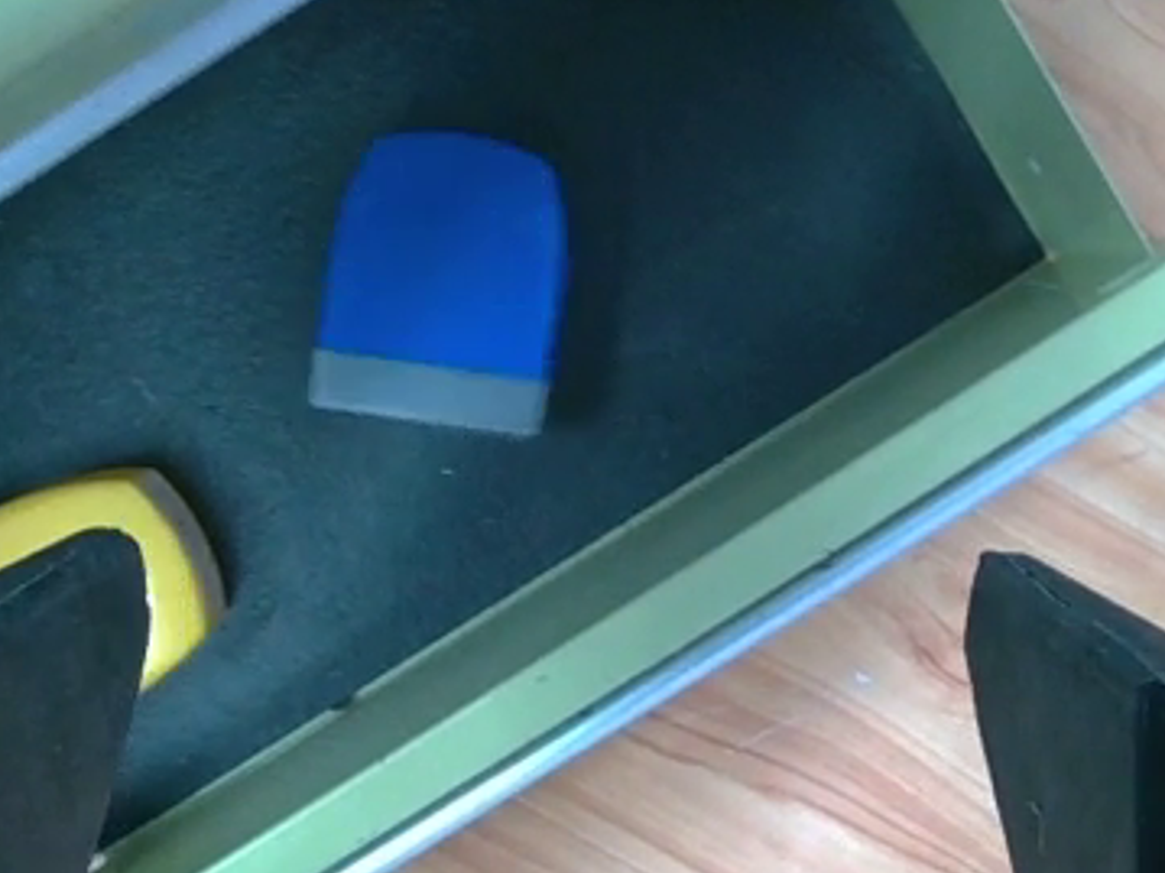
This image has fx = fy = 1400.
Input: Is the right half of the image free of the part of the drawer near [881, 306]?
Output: No.
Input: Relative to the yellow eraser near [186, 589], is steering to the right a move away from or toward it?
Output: Away from.
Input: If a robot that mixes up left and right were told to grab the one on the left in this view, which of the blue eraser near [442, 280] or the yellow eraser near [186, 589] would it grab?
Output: The blue eraser.
